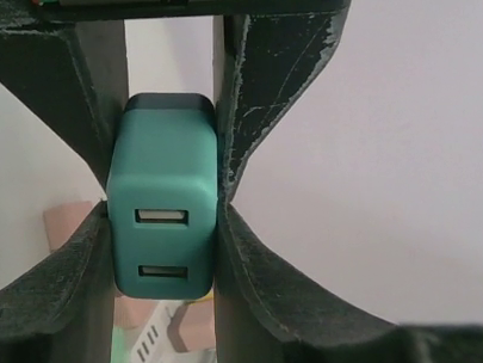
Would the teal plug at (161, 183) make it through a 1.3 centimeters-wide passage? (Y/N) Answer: N
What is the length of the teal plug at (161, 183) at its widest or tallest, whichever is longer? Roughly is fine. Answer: approximately 5 centimeters
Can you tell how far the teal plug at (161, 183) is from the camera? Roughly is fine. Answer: approximately 12 centimeters
